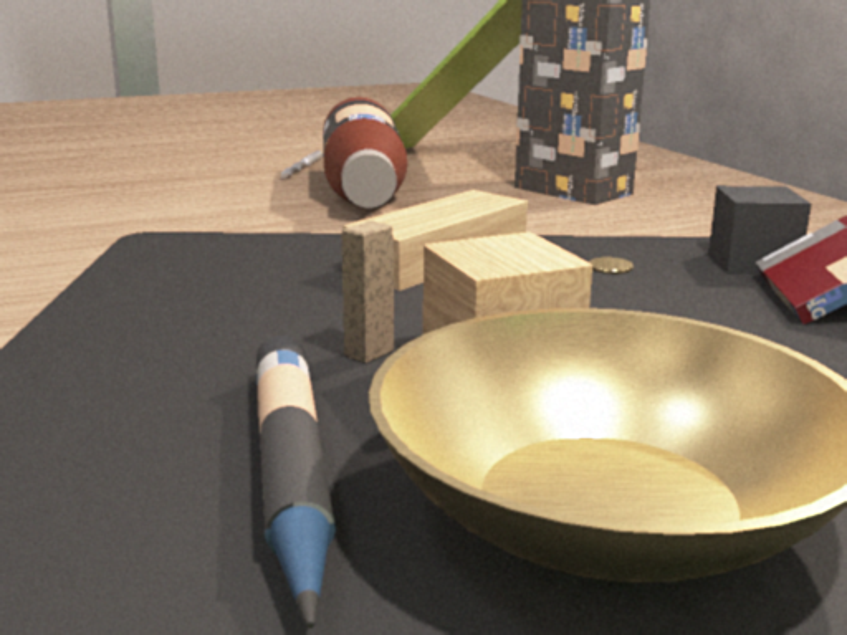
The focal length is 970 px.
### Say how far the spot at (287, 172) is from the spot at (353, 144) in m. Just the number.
0.105

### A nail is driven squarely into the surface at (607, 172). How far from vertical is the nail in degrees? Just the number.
90

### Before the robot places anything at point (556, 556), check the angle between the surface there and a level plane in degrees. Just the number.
51

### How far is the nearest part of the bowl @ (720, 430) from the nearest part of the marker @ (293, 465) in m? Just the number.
0.021

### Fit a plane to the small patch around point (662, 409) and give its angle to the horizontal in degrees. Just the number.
41

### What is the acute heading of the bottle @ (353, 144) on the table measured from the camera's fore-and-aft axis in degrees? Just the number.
6

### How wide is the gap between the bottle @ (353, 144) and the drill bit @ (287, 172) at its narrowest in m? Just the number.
0.017

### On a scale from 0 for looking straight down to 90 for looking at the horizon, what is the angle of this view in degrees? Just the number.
69

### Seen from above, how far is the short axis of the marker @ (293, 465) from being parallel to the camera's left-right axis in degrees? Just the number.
10

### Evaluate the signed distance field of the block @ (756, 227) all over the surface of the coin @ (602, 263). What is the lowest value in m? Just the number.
0.044

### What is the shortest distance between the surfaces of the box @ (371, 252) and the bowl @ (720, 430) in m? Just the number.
0.057

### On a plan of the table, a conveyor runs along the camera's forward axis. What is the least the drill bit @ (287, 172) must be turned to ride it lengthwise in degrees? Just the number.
12

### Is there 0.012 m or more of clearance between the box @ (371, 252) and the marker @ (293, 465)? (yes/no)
yes

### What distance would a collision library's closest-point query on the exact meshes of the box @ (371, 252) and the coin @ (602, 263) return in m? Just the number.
0.139

